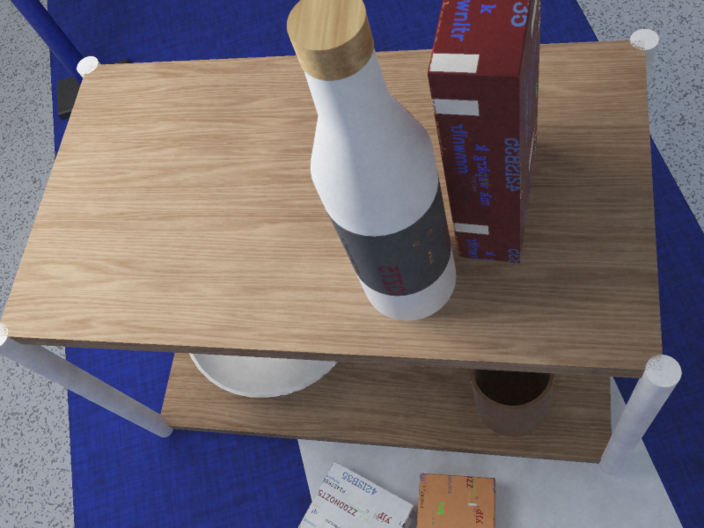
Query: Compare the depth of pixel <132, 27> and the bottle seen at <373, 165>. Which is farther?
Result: pixel <132, 27>
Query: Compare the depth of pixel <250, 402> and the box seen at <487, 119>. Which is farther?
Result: pixel <250, 402>
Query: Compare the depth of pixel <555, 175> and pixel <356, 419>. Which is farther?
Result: pixel <356, 419>
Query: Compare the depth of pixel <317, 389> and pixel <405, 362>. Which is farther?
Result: pixel <317, 389>
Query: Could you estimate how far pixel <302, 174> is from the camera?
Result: about 527 mm
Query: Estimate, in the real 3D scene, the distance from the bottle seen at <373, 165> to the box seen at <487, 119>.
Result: about 59 mm
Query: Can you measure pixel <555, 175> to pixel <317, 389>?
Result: about 354 mm
